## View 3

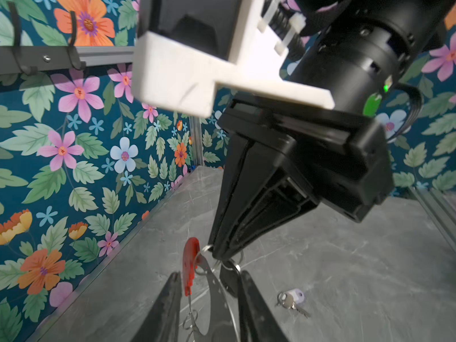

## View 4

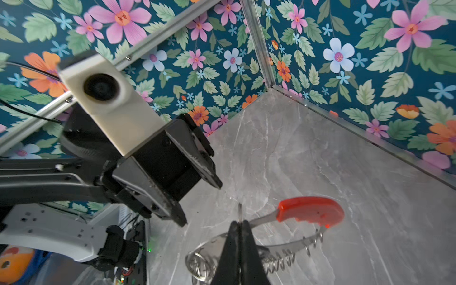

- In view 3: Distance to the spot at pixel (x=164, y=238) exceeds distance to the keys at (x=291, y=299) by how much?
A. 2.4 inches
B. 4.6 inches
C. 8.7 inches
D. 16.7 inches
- B
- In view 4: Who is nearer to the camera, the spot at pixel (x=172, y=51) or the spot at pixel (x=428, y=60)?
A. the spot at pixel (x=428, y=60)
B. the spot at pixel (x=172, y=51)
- A
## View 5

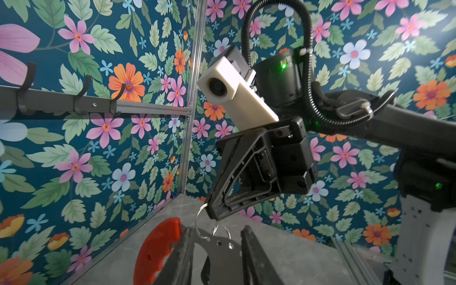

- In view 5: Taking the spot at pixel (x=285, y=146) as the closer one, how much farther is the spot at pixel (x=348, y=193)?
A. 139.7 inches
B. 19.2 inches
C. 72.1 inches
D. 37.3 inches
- B
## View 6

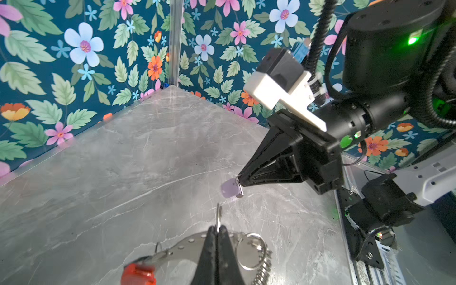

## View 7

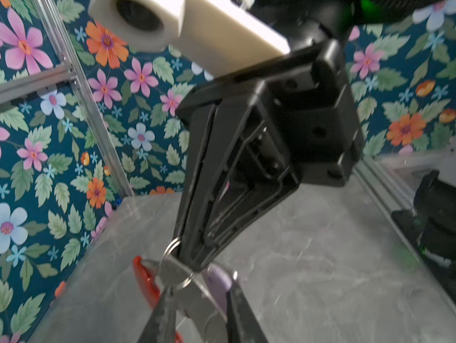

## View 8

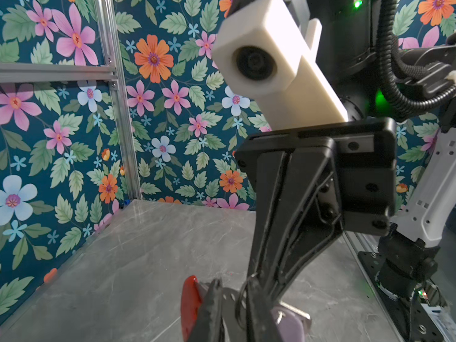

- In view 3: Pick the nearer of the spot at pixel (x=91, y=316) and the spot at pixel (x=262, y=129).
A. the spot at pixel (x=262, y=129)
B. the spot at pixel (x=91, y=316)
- A
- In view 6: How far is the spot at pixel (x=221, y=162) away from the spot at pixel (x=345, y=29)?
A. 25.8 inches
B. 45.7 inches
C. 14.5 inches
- C
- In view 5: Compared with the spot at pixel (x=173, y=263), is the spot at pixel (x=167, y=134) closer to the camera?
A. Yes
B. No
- B
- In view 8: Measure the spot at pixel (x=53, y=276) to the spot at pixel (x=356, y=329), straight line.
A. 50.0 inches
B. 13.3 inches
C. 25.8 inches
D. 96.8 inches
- C
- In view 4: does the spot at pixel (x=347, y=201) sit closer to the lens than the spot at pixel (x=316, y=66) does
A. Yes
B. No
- A
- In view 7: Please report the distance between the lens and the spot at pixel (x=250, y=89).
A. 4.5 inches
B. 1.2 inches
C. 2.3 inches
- A
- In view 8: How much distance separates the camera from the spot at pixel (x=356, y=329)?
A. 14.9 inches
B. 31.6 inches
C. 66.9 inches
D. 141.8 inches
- A
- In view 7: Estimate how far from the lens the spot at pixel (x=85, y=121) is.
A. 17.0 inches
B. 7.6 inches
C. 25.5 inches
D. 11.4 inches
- C
